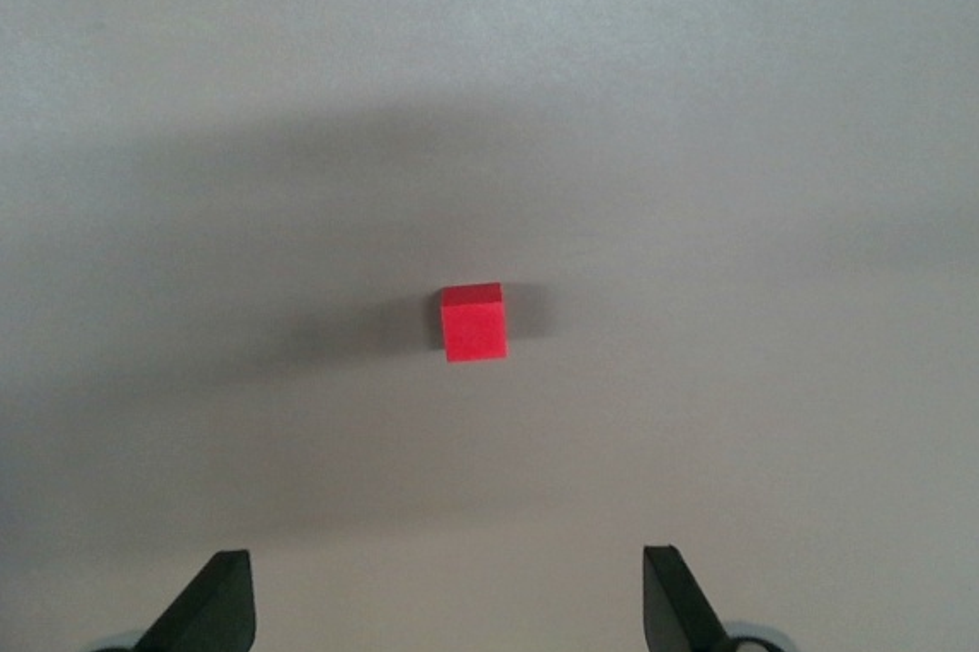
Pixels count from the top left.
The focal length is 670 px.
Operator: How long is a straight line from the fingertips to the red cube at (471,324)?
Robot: I estimate 21.7 cm.
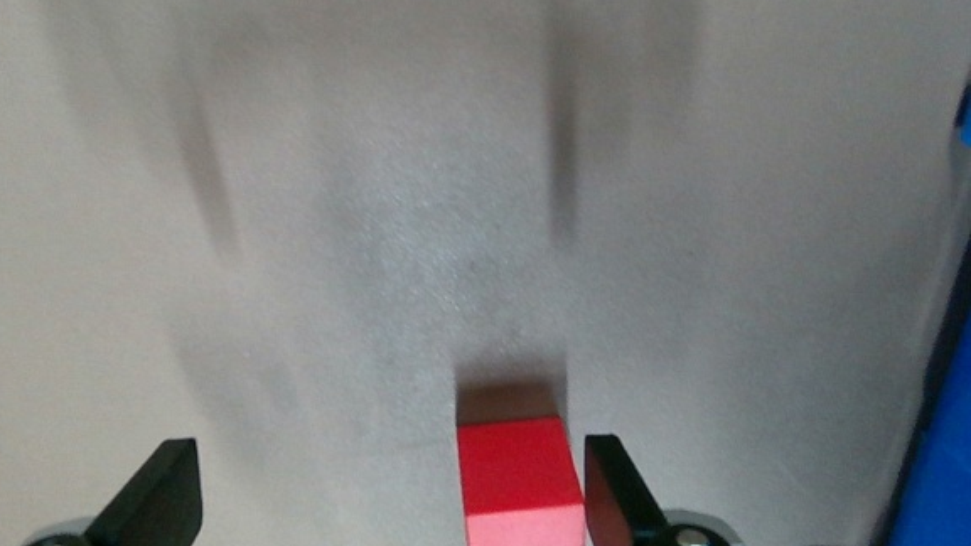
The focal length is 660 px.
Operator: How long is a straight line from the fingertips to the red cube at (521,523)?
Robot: I estimate 4.9 cm.
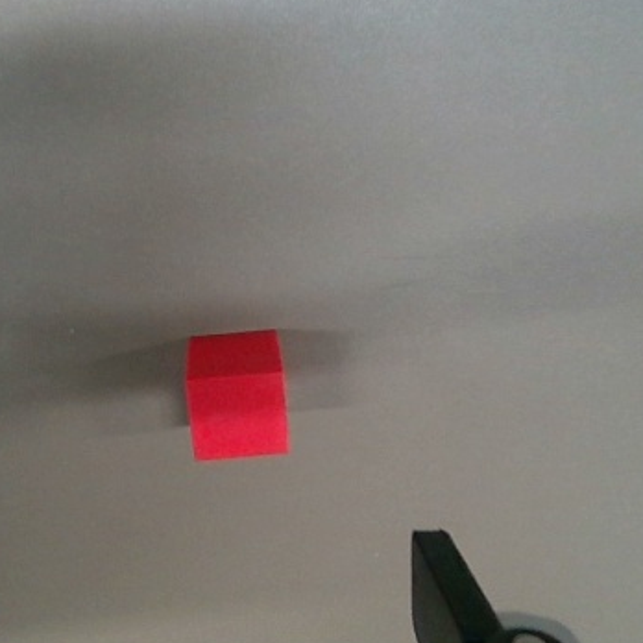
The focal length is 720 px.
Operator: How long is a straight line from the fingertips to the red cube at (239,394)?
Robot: I estimate 9.2 cm.
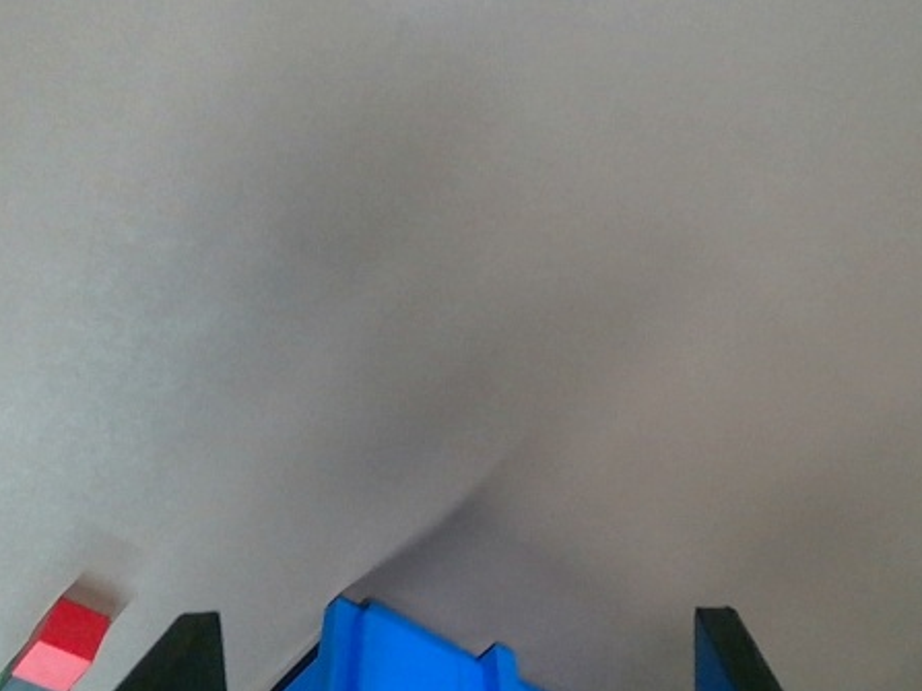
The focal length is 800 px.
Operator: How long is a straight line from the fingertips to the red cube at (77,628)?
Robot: I estimate 43.7 cm.
